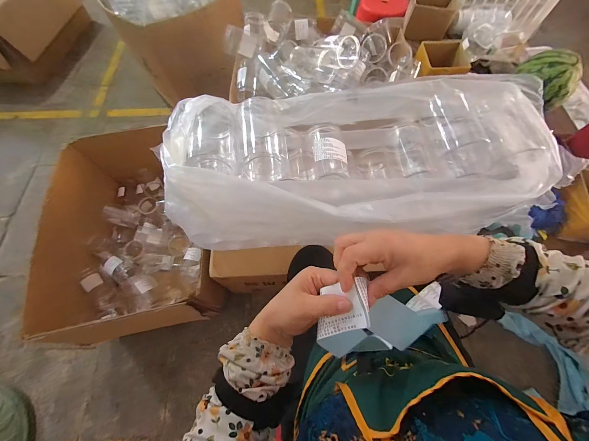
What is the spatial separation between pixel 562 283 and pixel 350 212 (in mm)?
265

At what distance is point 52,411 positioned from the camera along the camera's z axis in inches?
36.70

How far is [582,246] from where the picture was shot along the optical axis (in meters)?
0.705

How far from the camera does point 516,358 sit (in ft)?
3.387

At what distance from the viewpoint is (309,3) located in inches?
79.22

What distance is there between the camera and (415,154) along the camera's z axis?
0.588 m

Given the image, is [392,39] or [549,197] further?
[392,39]

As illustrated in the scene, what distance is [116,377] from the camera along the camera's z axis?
3.177 feet

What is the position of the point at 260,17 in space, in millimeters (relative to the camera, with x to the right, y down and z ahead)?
(-125, -754, 933)

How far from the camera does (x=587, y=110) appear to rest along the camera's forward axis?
1177 mm

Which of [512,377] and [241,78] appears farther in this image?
[512,377]

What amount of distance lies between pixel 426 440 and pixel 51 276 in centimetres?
111.2

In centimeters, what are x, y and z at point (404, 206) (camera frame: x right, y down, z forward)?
(18.8, -2.4, 43.1)

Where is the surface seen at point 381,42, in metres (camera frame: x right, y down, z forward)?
(0.336, -0.690, 0.977)

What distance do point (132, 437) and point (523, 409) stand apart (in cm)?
123.4

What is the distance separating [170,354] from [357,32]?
5.003ft

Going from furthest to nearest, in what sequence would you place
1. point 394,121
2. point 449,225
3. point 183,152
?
point 394,121, point 449,225, point 183,152

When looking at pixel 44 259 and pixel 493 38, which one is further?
pixel 493 38

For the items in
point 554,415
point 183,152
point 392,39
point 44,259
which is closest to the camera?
point 554,415

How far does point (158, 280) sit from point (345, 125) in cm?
94.7

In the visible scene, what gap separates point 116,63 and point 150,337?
1.765m

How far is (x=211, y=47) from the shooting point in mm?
1173

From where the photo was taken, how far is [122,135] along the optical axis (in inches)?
45.82
